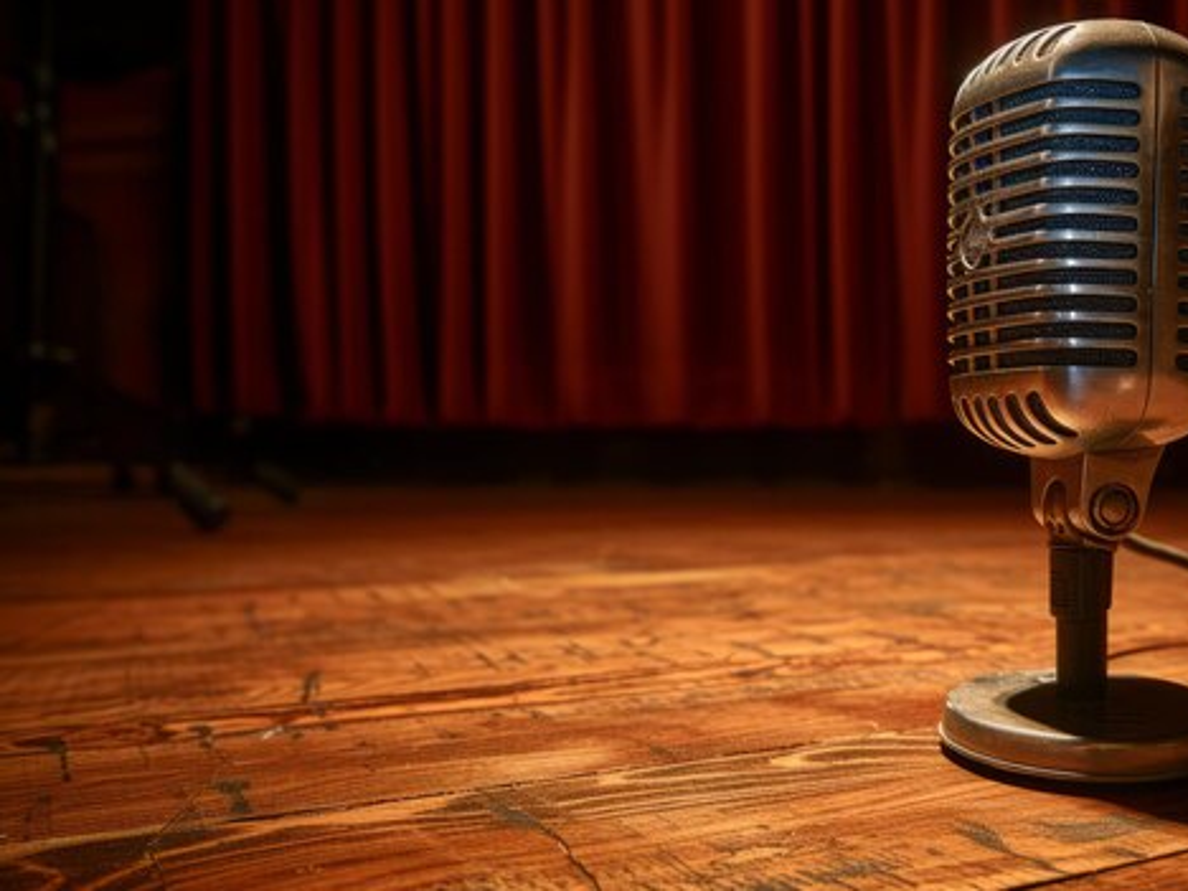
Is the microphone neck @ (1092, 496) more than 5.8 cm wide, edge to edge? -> No
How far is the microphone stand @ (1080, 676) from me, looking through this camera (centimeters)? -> Approx. 59.5 cm
